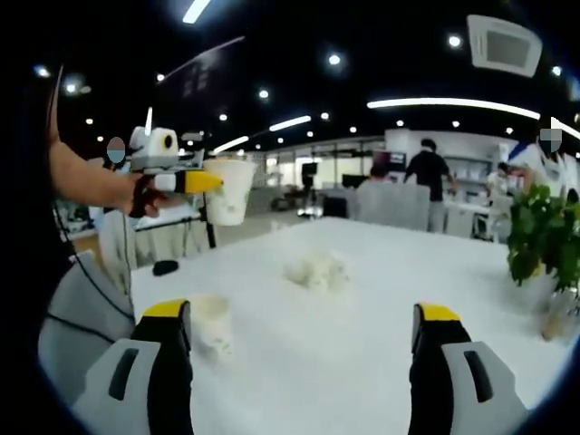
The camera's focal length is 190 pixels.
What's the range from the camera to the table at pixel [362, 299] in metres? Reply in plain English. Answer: Seen from the camera, the table at pixel [362, 299] lies at a depth of 0.396 m.
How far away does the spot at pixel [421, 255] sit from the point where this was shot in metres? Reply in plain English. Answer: The distance between the lens and the spot at pixel [421, 255] is 0.605 m.
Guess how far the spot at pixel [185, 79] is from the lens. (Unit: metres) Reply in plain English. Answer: The camera is separated from the spot at pixel [185, 79] by 0.558 m.
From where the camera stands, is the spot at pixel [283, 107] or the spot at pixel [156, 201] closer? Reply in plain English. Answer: Comparing the spot at pixel [283, 107] with the spot at pixel [156, 201], the nearer to the camera is the spot at pixel [156, 201].
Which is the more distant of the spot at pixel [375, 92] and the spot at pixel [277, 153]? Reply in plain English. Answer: Comparing the spot at pixel [375, 92] with the spot at pixel [277, 153], the object at greater depth is the spot at pixel [277, 153].
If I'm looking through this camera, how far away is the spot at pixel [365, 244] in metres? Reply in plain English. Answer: From the lens, the spot at pixel [365, 244] is about 0.763 m away.
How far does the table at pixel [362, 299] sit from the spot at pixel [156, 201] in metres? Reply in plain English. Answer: Measured in 3D, the distance from the spot at pixel [156, 201] to the table at pixel [362, 299] is 0.456 m.
